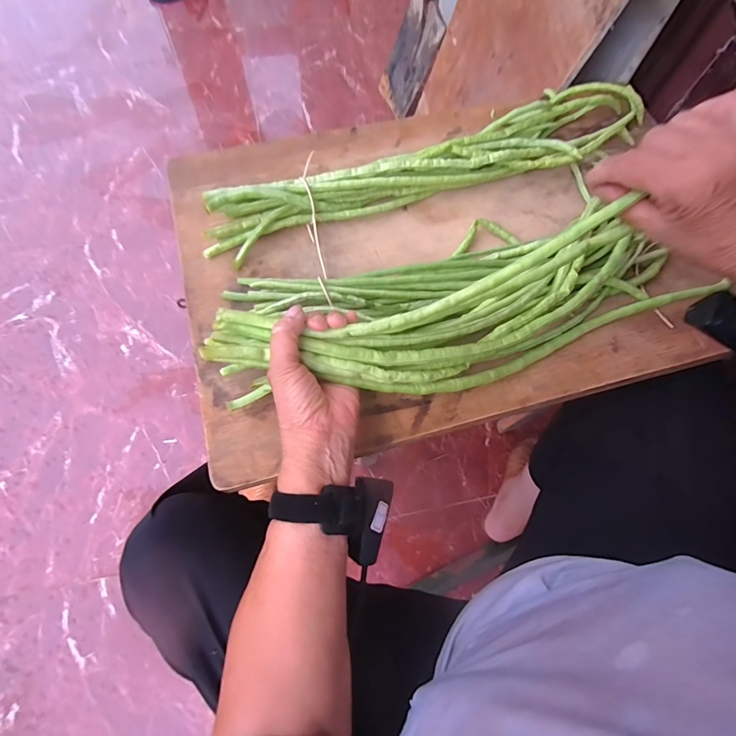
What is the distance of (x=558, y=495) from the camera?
56.2cm

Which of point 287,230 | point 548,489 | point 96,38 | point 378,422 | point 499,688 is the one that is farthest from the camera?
point 96,38

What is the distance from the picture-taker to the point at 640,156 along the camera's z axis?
0.908 ft

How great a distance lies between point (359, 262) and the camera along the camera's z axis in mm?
469

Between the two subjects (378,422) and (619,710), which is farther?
(378,422)

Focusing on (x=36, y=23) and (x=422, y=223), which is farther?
(x=36, y=23)

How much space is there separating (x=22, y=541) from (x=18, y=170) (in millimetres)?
944

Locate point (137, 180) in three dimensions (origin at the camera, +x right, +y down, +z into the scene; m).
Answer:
(-0.617, -0.502, 1.071)

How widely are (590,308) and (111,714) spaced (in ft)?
3.10

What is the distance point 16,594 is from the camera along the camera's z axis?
2.358ft

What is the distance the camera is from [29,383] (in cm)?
86.4

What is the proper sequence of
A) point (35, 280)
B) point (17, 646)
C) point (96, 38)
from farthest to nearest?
point (96, 38) → point (35, 280) → point (17, 646)

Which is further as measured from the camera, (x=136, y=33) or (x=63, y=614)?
(x=136, y=33)

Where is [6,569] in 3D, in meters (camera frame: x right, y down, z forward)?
(-0.663, 0.370, 0.732)

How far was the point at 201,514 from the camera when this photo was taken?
38.3 centimetres

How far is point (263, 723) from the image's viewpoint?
25.7cm

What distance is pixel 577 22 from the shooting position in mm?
591

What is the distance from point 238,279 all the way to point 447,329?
24.2 cm

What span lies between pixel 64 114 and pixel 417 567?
1507mm

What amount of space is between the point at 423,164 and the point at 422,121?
132mm

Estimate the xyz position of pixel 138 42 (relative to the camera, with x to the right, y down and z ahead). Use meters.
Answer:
(-0.719, -1.023, 1.256)

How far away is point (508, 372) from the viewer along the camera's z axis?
39.9 centimetres

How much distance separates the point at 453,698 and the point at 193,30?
177.8 centimetres
